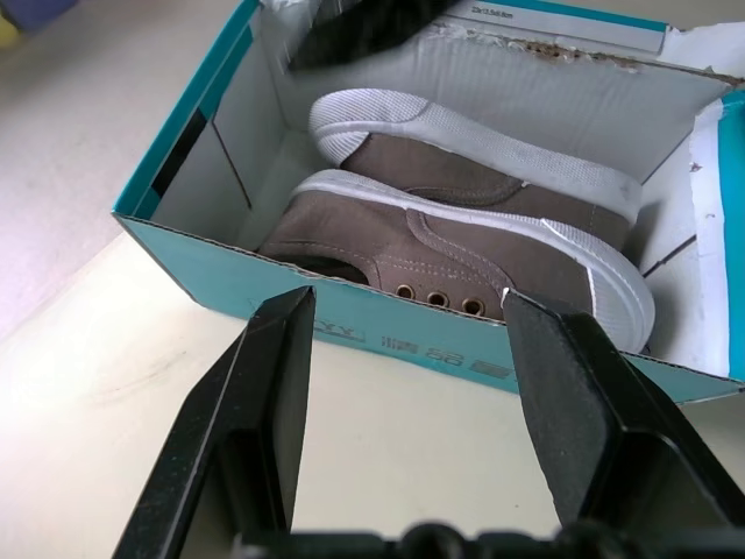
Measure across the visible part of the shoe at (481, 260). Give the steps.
Real span ≈ 14.9 cm
Edges: (285, 213), (652, 301)
Apparent span = √((652 - 285)² + (301 - 213)²) = 377 px
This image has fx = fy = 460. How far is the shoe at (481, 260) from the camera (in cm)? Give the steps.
Distance = focal length · real span / apparent span = 460 · 14.9 / 377 = 18.2 cm
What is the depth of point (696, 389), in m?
0.141
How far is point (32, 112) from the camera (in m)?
0.303
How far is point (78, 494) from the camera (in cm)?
20.2
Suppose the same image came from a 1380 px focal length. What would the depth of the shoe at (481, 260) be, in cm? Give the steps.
Distance = focal length · real span / apparent span = 1380 · 14.9 / 377 = 54.5 cm
